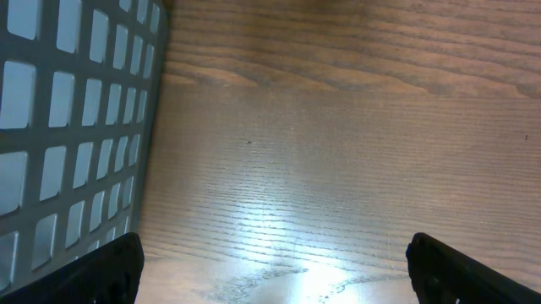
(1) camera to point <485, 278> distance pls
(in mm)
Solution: About 64 mm
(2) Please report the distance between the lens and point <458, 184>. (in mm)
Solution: About 263 mm
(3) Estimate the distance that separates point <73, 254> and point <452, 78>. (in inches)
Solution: About 13.0 in
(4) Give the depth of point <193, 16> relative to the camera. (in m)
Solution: About 0.261 m
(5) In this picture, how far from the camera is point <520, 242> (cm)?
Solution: About 26.5 cm
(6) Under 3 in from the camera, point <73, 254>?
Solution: No
